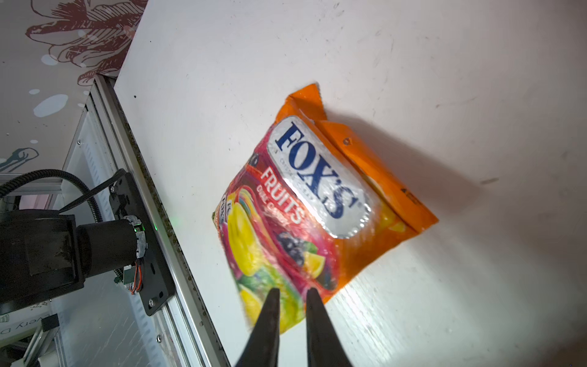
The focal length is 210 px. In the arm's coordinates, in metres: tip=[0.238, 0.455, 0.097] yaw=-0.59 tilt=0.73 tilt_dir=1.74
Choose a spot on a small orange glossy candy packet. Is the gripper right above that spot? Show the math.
Small orange glossy candy packet: pixel (315, 209)
Where the gripper would land: (317, 274)
Offset right in the picture: about -0.001 m
Offset up in the picture: about 0.035 m
Picture right, in the arm's axes = (cos(yaw), sin(yaw)) = (cos(-0.59), sin(-0.59)) = (0.831, -0.556)
Picture up, in the arm's axes = (-sin(yaw), cos(yaw)) = (0.556, 0.831)
Move = offset right * picture right + offset up * picture up = -0.001 * (0.831, -0.556) + 0.035 * (0.556, 0.831) = (0.019, 0.030) m
Target = tip + move = (0.238, 0.455) + (0.019, 0.030) = (0.257, 0.485) m
Distance to move = sqrt(0.019^2 + 0.030^2) = 0.036 m
Lined up (within 0.02 m)? 0.036 >= 0.02, so no
